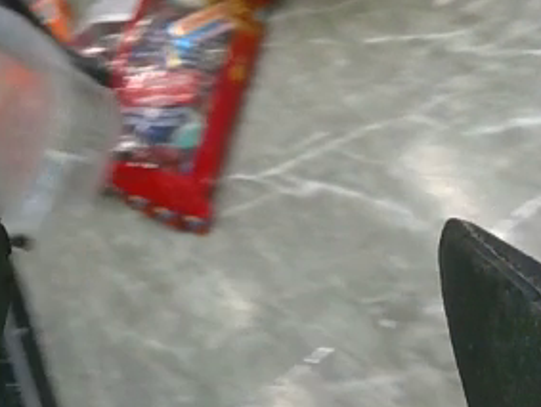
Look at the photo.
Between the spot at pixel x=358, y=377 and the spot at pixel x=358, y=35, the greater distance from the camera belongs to the spot at pixel x=358, y=35.
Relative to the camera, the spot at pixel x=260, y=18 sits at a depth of 64.9 cm.
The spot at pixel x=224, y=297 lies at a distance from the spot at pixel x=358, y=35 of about 23.7 cm.
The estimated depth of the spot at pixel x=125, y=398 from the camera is 58.2 cm.
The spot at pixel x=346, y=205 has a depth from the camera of 56.2 cm.
